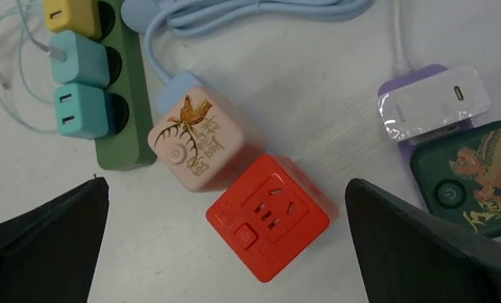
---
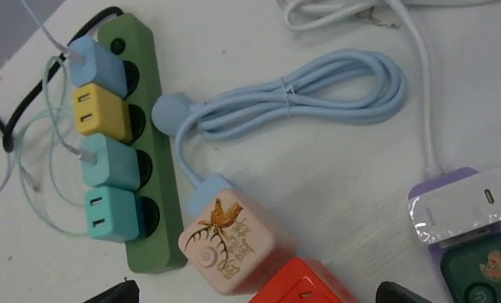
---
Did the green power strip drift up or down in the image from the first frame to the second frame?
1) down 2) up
1)

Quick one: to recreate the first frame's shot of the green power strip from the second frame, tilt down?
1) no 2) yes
2)

